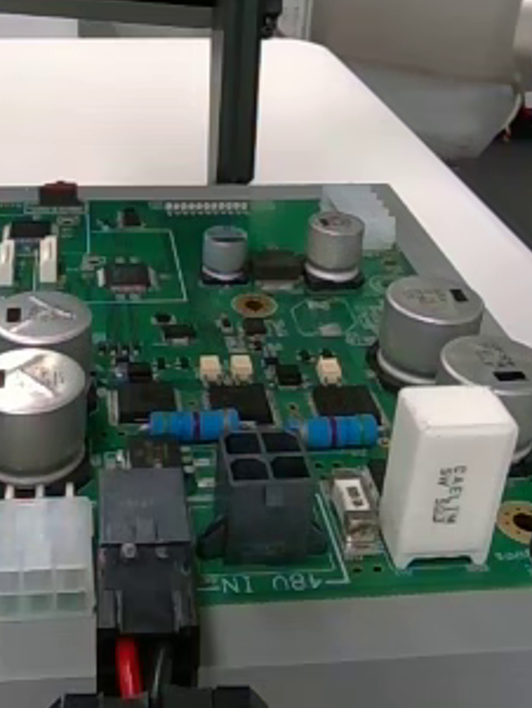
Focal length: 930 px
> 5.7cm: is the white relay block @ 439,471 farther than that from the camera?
Yes
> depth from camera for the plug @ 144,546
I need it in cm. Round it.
Its depth is about 12cm.
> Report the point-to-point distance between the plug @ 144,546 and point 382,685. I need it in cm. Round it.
I'd say 4cm.
